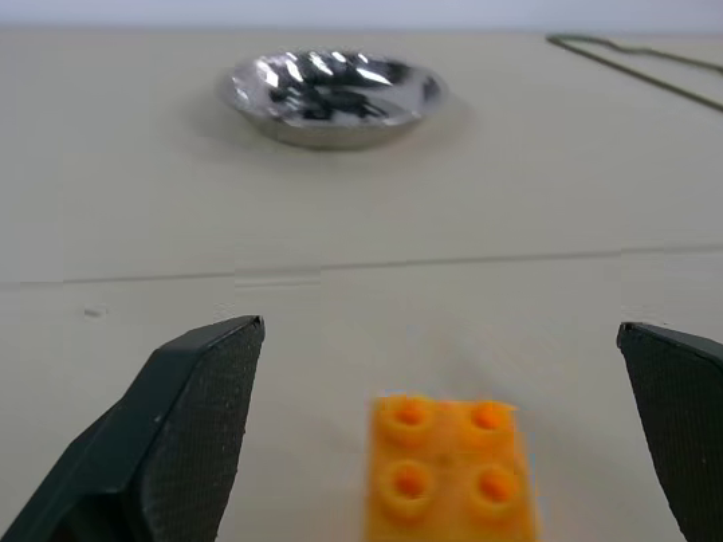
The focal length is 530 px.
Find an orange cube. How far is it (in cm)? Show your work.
Position in the image: (447, 519)
Opposite edges: (367, 505), (535, 517)
Size in pixels = √((535 − 367)² + (517 − 505)²) = 168 px
Real size ≈ 3.5 cm
Distance = focal length × real size ÷ size in pixels = 530 × 3.5 ÷ 168 = 11.0 cm
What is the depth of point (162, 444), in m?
0.061
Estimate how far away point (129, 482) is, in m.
0.057
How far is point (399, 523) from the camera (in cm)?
10.7
